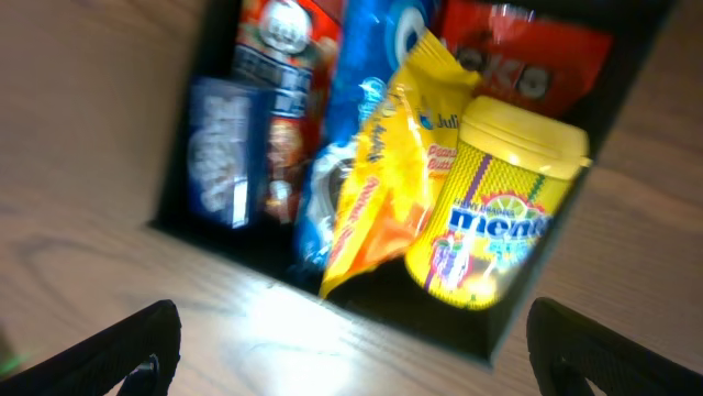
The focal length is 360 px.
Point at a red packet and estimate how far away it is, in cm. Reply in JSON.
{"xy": [516, 55], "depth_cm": 18.1}
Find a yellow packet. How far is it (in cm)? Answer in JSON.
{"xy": [383, 188], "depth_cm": 16.1}
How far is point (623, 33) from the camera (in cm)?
16.4
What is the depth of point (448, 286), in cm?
16.7
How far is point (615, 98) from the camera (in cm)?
15.3
